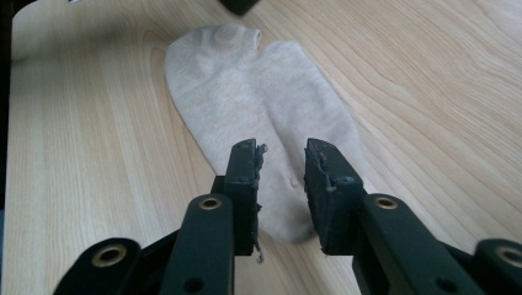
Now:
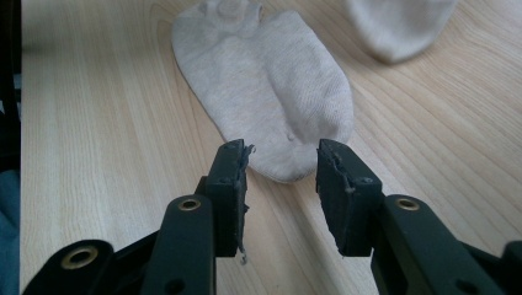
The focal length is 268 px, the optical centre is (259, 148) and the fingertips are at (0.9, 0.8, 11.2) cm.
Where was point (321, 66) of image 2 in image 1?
[326, 108]
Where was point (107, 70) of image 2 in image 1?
[98, 104]
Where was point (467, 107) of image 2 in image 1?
[486, 146]
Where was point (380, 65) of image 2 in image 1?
[387, 97]
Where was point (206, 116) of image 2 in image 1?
[202, 157]
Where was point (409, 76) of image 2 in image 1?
[420, 110]
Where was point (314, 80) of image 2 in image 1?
[318, 122]
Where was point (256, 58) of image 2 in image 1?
[255, 93]
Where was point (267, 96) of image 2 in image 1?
[268, 135]
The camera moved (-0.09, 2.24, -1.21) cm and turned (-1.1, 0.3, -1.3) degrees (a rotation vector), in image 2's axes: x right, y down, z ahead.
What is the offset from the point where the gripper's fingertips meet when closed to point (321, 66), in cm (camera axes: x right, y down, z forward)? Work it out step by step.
Match in image 1: (326, 108)
Lens distortion: small
With the camera's turn undone = (326, 108) rotated by (1.1, -0.3, 1.3) degrees = (326, 104)
Parallax in y = 104 − 66 = 38 px
Pixels from centre = 104 − 148 = -44 px
Depth = (focal length × move down − pixels from centre × move ahead) / parallax = (268 × 2.24 − (-44) × (-1.21)) / 38 = (600.32 − 53.24) / 38 = 547.08 / 38 = 14.4 cm
Right of the camera = (x − centre x) × depth / focal length = (321 − 259) × 14.4 / 268 = 3.3 cm
Down from the camera = (y − centre y) × depth / focal length = (66 − 148) × 14.4 / 268 = -4.4 cm
Offset = (right, down, depth) − fingertips = (3.3, -4.4, 14.4) − (0.9, 0.8, 11.2) = (2.4, -5.2, 3.2) cm
Between the fingers? no
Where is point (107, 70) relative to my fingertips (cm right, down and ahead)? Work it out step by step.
Match in image 1: (98, 104)
Lens distortion: small
With the camera's turn undone = (98, 104) rotated by (1.1, -0.3, 1.3) degrees = (97, 95)
Parallax in y = 95 − 70 = 25 px
Pixels from centre = 95 − 148 = -53 px
Depth = (focal length × move down − pixels from centre × move ahead) / parallax = (268 × 2.24 − (-53) × (-1.21)) / 25 = (600.32 − 64.13) / 25 = 536.19 / 25 = 21.4 cm
Right of the camera ≈ -12.3 cm
Down from the camera ≈ -6.3 cm
Offset = (right, down, depth) − fingertips = (-12.3, -6.3, 21.4) − (0.9, 0.8, 11.2) = (-13.2, -7.1, 10.2) cm
Between the fingers? no
